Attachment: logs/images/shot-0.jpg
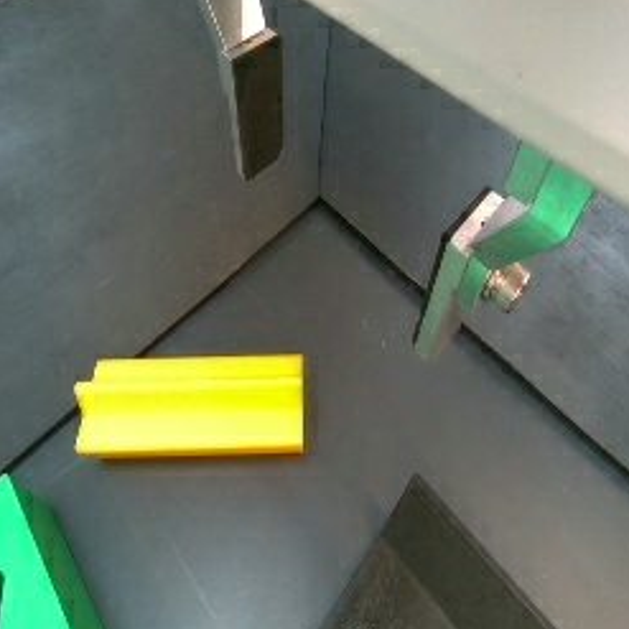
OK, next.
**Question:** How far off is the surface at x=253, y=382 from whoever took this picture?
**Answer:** 26.2 cm

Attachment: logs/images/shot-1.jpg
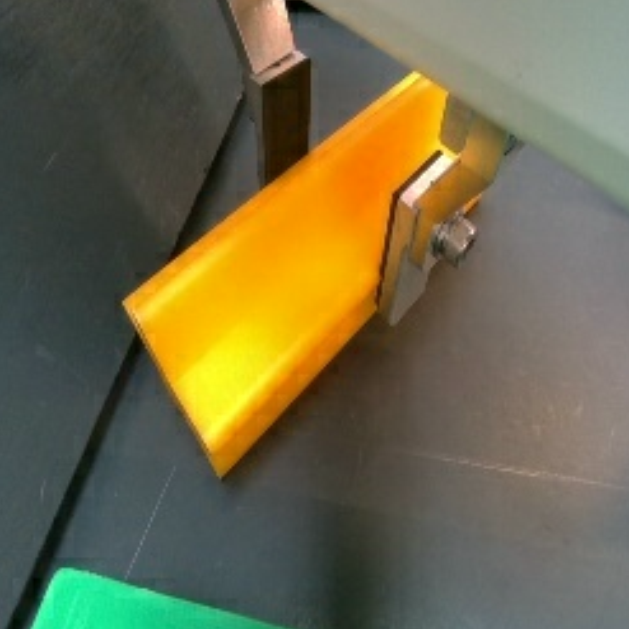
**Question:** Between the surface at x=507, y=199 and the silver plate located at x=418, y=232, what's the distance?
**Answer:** 11.3 cm

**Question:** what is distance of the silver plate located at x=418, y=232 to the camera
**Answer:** 10.1 cm

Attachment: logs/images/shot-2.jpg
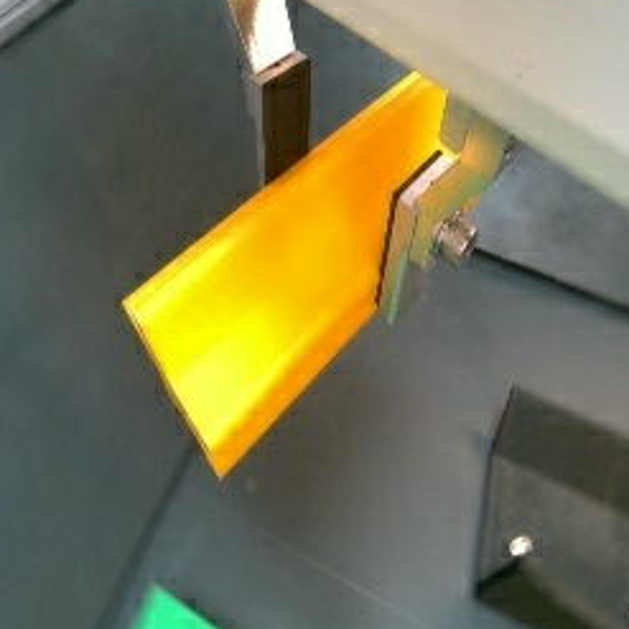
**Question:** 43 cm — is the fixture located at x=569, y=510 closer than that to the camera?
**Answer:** yep

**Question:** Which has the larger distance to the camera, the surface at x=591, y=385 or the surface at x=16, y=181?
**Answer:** the surface at x=591, y=385

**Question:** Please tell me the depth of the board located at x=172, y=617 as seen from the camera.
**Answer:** 20.5 cm

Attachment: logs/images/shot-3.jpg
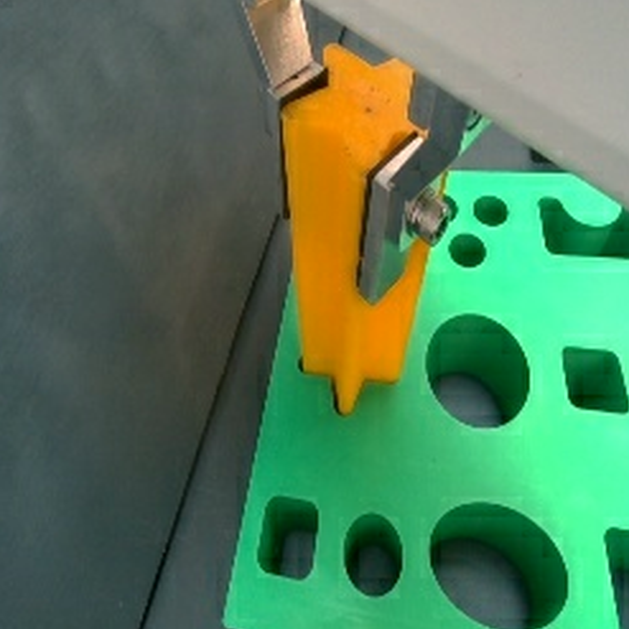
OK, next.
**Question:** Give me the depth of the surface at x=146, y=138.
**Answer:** 27.6 cm

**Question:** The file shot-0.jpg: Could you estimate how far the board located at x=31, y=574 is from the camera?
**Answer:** 20.8 cm

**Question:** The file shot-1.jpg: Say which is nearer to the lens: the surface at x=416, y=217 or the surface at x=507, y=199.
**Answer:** the surface at x=416, y=217

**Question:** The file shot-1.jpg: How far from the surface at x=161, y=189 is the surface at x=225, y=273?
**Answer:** 8.8 cm

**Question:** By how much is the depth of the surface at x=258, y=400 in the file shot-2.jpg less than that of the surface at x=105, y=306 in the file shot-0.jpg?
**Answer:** 19.4 cm

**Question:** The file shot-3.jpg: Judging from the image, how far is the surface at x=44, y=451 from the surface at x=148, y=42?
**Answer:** 22.6 cm

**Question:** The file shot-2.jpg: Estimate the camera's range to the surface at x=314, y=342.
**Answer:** 12.4 cm

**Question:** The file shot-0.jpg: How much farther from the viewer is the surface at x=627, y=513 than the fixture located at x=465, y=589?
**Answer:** 4.2 cm

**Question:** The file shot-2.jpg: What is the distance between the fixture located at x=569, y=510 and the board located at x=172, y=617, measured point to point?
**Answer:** 25.9 cm

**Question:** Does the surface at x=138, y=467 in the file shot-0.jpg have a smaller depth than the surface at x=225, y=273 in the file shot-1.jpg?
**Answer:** nope

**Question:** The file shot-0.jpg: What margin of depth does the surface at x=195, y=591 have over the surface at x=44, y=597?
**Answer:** 4.6 cm

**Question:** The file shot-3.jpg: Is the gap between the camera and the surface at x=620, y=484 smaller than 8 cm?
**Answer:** nope

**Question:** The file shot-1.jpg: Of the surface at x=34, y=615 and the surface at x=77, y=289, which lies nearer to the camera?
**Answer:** the surface at x=34, y=615

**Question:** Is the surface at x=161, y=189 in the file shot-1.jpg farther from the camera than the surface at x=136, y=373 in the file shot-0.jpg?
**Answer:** nope

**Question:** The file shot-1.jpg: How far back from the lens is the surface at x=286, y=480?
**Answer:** 13.1 cm

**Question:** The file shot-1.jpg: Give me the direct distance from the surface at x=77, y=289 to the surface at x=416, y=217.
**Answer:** 11.9 cm

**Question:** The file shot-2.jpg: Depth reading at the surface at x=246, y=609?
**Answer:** 25.0 cm

